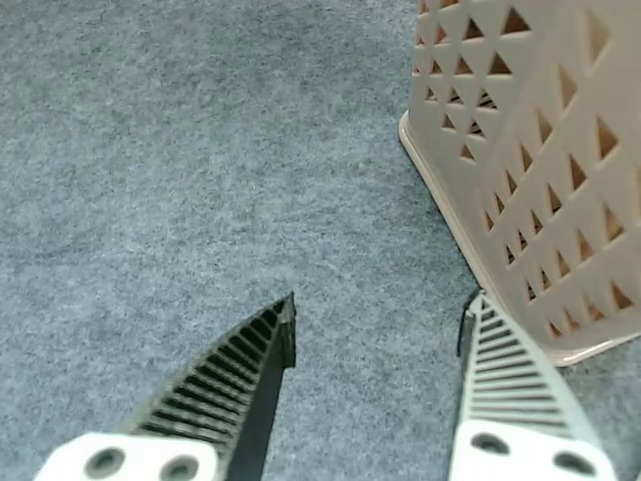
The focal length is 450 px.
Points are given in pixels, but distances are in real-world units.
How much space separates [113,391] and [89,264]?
6.5cm

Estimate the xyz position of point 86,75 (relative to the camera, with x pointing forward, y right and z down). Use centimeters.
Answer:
(27.6, -14.2, -10.0)

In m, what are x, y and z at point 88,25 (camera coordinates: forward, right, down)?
(0.292, -0.149, -0.139)

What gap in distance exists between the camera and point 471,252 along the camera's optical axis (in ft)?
0.658

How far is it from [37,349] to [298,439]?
13.1 cm

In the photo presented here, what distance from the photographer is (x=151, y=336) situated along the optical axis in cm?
21.0

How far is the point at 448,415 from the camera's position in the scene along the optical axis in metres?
0.184

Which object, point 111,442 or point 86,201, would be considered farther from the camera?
point 86,201

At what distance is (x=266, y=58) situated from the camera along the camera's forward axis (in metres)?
0.267

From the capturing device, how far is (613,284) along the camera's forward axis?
12.0 cm

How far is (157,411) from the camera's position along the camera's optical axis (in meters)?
0.086

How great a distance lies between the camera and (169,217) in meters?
0.233

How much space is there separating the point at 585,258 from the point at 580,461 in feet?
0.236

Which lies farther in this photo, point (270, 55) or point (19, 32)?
point (19, 32)

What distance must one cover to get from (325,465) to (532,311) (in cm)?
10.1

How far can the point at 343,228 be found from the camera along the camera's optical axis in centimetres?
22.1

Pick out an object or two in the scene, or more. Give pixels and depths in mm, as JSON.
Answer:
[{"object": "basket", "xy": [531, 170], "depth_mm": 133}]

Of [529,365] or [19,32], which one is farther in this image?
[19,32]
